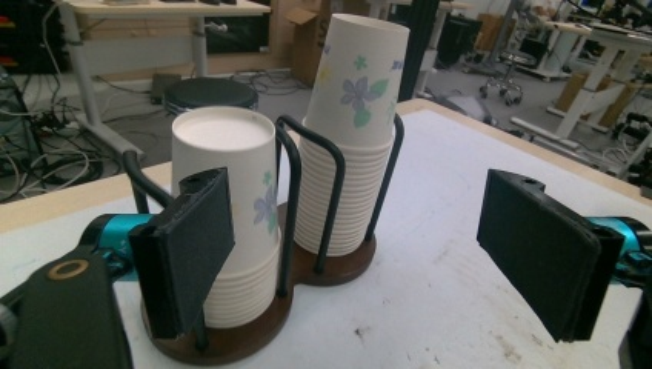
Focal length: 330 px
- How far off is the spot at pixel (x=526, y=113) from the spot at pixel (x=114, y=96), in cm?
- Around 309.4 cm
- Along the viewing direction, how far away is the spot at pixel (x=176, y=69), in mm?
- Around 2189 mm
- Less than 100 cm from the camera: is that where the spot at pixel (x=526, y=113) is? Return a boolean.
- False
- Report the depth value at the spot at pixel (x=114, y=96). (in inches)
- Around 78.0 in
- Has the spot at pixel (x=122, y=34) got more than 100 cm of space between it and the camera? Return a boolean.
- True
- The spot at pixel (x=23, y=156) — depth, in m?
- Around 1.266 m
